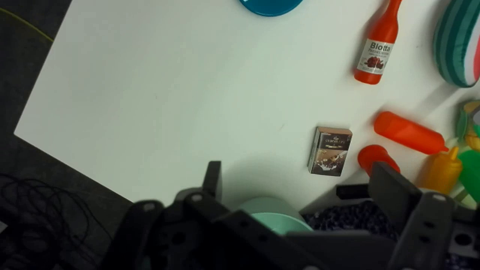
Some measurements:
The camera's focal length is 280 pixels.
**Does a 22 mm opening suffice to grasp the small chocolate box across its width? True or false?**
False

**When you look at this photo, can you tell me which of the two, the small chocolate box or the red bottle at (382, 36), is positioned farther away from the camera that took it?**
The small chocolate box

